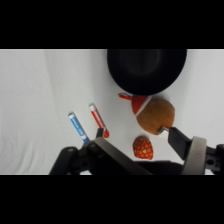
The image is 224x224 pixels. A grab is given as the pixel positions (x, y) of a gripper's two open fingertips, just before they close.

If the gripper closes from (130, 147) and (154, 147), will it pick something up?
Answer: Yes

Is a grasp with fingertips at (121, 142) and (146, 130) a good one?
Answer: No

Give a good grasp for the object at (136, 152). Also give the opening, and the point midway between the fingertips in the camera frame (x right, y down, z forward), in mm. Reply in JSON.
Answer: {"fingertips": [[129, 150], [154, 143]], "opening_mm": 86, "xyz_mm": [97, 111, 398]}

